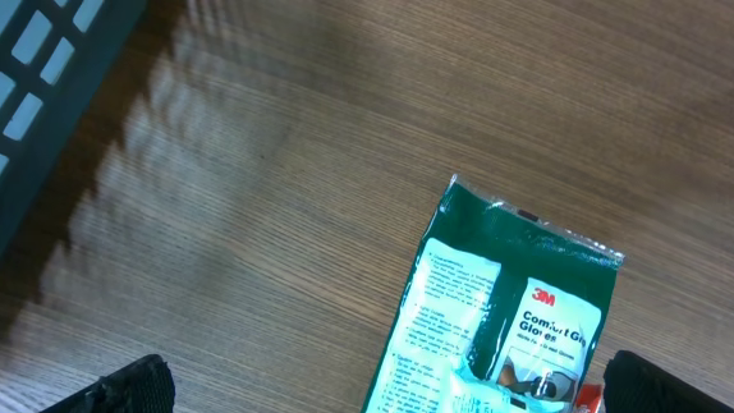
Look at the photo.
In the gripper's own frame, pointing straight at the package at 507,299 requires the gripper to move down.
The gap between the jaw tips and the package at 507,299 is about 190 mm.
